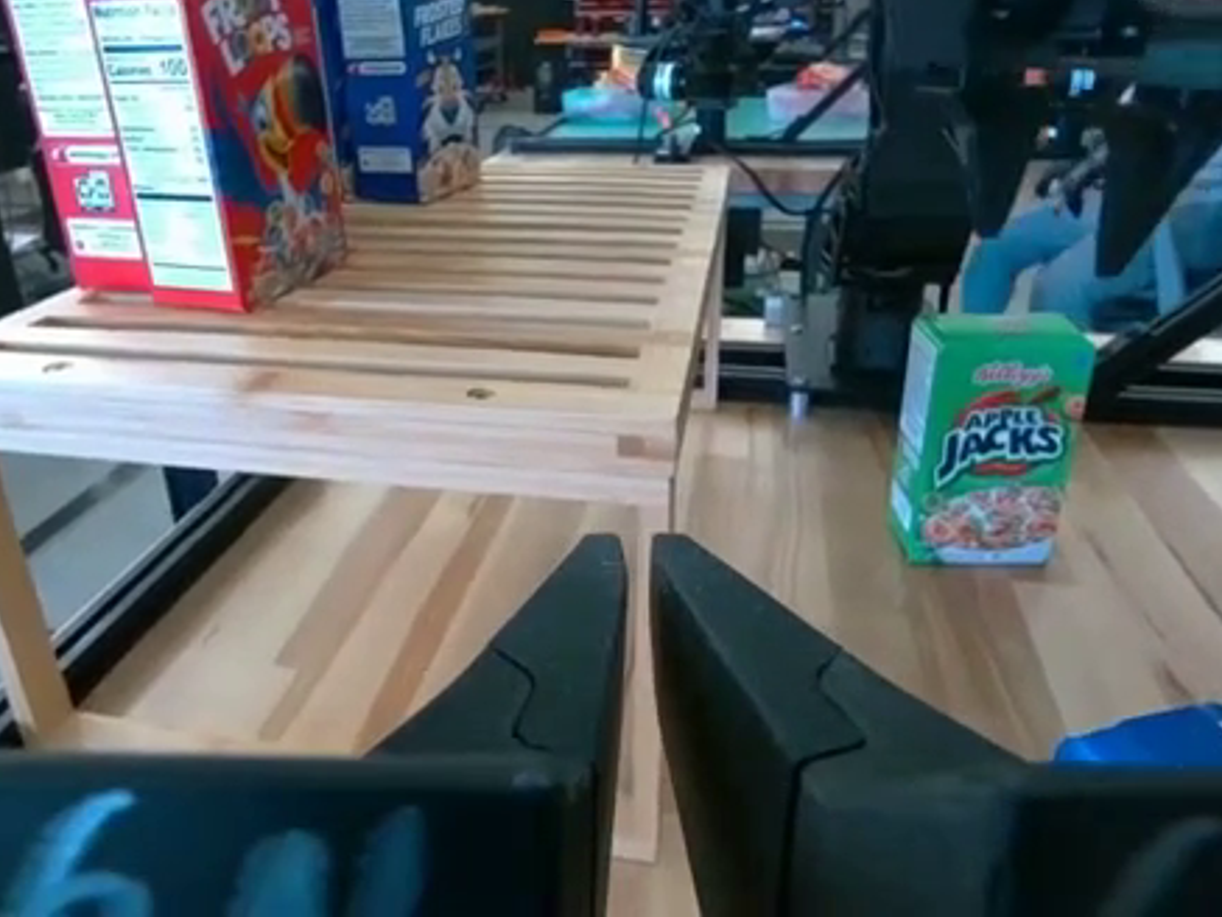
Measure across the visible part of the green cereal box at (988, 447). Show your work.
Physical size: about 12.6 cm
Edge pixels: (974, 562), (1005, 318)
Size in the image = sqrt((1005 - 974)^2 + (562 - 318)^2) = 246 px
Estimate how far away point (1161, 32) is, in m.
0.310
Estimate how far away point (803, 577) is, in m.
0.462
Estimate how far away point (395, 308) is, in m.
0.331
